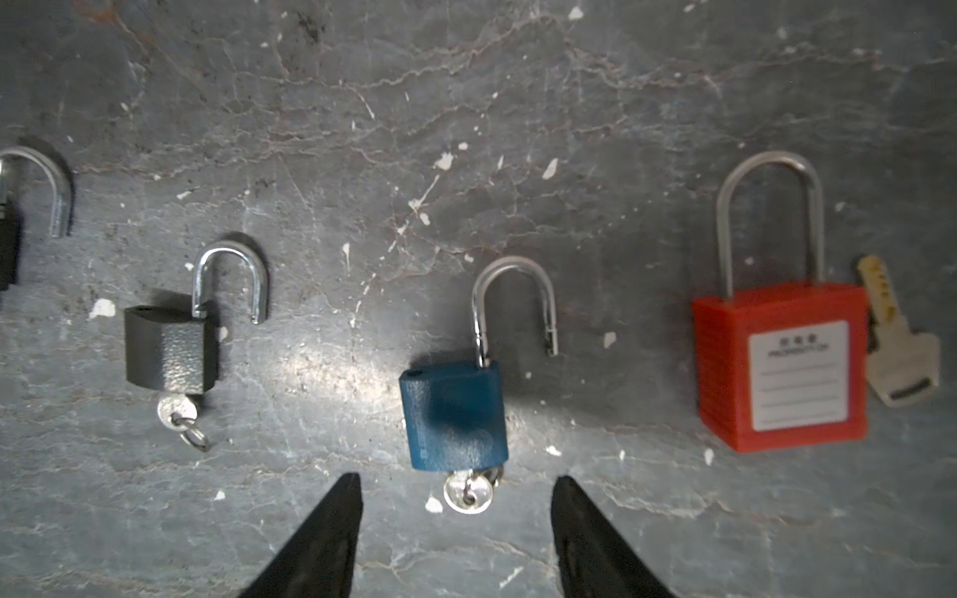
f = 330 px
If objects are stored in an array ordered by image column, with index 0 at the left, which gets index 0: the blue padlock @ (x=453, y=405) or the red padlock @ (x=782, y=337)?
the blue padlock
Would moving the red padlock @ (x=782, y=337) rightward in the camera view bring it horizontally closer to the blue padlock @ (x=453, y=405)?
no
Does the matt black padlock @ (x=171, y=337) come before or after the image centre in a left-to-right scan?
before
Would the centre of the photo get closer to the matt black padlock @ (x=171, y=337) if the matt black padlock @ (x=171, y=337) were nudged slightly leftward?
no
